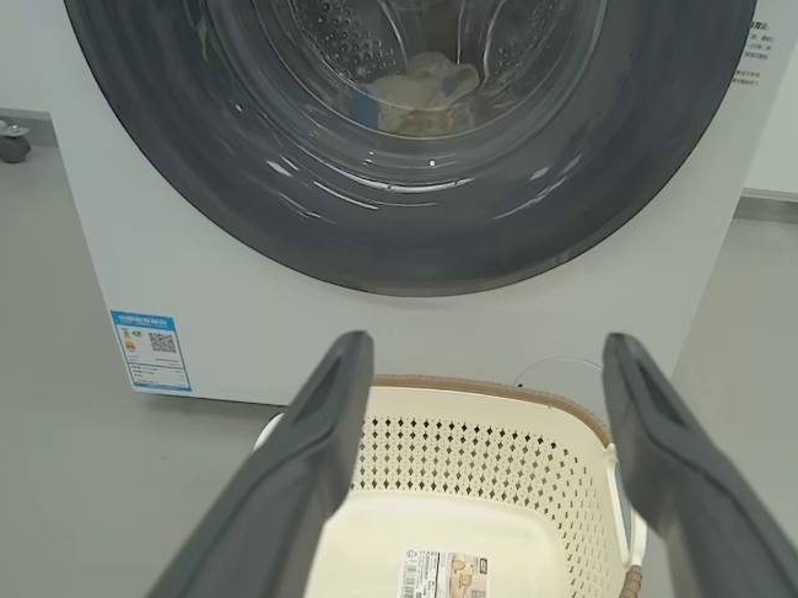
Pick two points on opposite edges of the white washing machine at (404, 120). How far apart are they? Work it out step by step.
Actual span ≈ 57.0 cm
Edges: (54, 120), (764, 120)
Span in the image = 764 − 54 = 710 px
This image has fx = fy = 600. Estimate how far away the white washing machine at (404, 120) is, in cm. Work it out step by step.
Depth = focal length × actual span ÷ span in the image = 600 × 57.0 ÷ 710 = 48.2 cm
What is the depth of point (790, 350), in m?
0.882
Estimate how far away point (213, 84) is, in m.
0.448
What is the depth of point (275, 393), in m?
0.644
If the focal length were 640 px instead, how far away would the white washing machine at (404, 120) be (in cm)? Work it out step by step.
Depth = focal length × actual span ÷ span in the image = 640 × 57.0 ÷ 710 = 51.4 cm
